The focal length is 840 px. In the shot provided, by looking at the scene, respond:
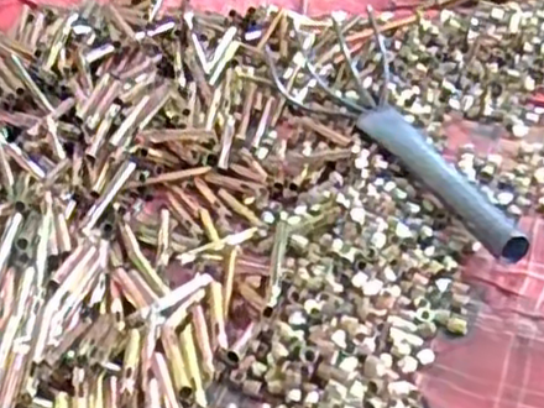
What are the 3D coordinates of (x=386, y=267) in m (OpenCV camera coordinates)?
(0.077, 0.043, 0.568)

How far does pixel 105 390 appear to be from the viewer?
491 millimetres

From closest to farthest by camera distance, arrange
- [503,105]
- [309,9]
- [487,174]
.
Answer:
1. [487,174]
2. [503,105]
3. [309,9]

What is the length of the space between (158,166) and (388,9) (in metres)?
0.405

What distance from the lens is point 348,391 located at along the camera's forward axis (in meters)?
0.482

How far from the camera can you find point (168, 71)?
32.55 inches

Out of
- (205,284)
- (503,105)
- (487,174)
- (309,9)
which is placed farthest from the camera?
(309,9)

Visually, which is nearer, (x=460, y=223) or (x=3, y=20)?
(x=460, y=223)

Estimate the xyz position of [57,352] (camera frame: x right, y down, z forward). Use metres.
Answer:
(-0.129, 0.090, 0.500)

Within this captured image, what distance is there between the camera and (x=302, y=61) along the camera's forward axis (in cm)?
80.6

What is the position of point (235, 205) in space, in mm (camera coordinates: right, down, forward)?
(-29, 1, 668)

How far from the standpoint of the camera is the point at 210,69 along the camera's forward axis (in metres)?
0.811

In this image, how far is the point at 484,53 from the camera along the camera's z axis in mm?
795

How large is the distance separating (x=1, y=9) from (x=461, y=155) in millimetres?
691

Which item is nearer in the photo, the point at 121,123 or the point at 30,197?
the point at 30,197

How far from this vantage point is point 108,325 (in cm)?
55.5

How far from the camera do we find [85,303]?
1.873 ft

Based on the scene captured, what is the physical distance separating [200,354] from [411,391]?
12.9 centimetres

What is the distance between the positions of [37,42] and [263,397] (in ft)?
1.318

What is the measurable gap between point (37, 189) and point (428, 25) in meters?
0.428

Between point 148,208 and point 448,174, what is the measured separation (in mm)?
242

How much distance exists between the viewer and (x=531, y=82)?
2.517ft
